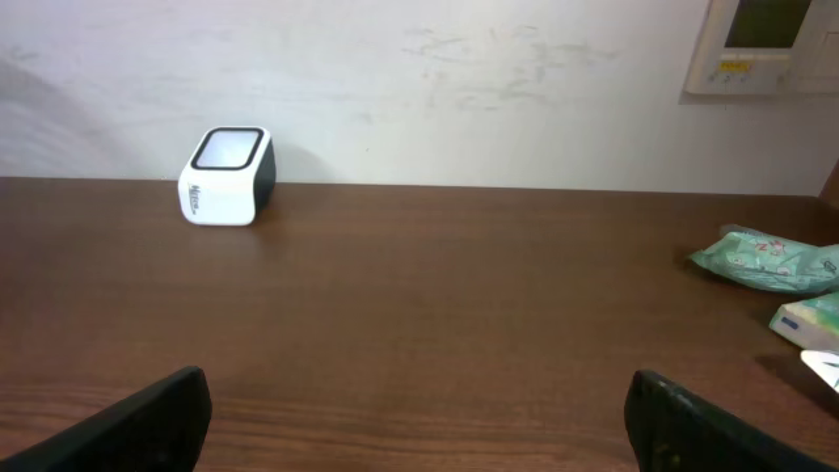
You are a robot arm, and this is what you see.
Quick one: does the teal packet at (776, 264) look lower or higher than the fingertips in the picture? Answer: higher
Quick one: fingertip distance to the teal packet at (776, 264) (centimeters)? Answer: 44
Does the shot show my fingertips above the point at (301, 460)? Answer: yes
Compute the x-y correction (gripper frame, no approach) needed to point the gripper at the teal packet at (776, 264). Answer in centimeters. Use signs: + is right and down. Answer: 33, 11
